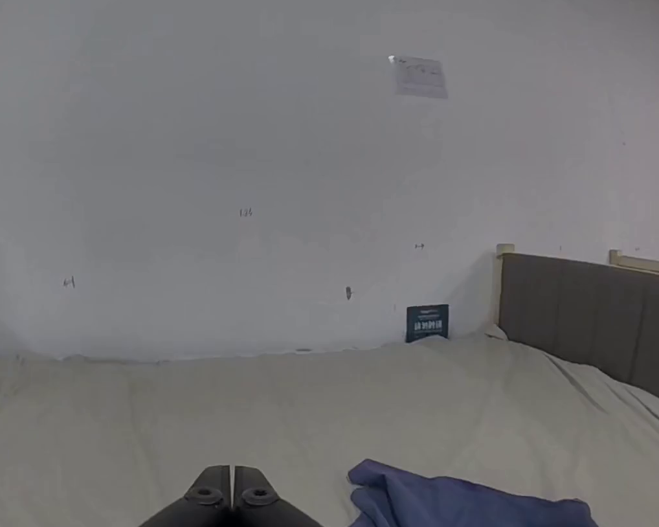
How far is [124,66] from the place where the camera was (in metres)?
1.039

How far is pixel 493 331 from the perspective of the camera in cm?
127.3

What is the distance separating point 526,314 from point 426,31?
1.092m

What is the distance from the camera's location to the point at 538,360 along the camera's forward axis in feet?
3.123

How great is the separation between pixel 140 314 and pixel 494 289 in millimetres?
1283

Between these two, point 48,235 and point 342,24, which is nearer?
point 48,235

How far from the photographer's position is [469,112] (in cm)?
133.6

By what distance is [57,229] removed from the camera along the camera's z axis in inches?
40.10

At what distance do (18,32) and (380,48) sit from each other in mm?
1407

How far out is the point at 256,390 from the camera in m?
0.823

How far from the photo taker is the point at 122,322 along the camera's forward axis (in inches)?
42.80

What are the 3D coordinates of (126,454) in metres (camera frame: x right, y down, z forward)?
(-0.331, 0.325, 0.496)

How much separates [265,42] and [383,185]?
0.643m

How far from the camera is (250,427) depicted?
64.6 cm

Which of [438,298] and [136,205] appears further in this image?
[438,298]

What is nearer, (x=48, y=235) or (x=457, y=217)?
(x=48, y=235)

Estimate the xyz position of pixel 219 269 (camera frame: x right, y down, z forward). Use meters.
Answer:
(-0.355, 0.015, 1.157)

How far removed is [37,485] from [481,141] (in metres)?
1.648

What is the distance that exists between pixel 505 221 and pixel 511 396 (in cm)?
83.1

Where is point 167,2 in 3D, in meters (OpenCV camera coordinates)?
(-0.512, -0.981, 1.055)

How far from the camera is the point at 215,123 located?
1.129m
